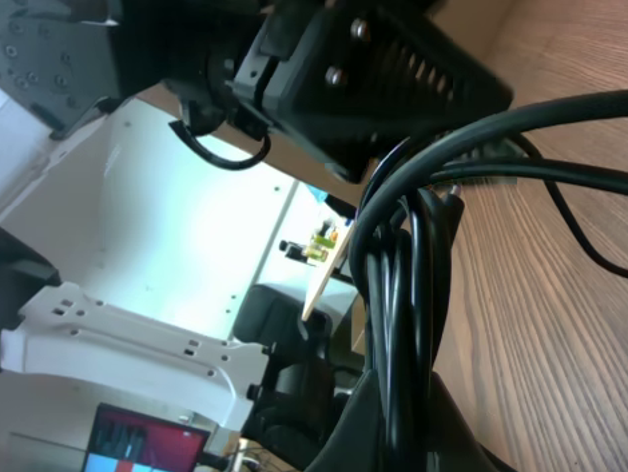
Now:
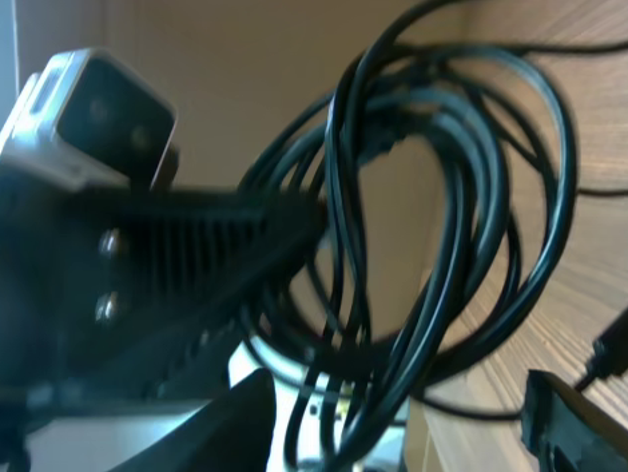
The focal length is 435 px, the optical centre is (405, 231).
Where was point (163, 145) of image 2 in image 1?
moved
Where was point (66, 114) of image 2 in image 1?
out of view
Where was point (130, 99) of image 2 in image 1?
out of view
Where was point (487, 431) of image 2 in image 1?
hidden
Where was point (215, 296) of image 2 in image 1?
moved
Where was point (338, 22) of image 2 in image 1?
out of view
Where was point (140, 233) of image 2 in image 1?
moved
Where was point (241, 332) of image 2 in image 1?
moved
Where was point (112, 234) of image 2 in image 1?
moved
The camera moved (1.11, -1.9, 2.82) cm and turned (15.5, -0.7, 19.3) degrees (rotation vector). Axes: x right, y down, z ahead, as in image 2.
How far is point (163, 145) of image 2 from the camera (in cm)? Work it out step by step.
Match in image 1: it moved, so can't triangulate
Depth ≈ 19.0 cm
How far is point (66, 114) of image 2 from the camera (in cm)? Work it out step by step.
Match in image 1: out of view, so can't triangulate
Depth ≈ 15.2 cm
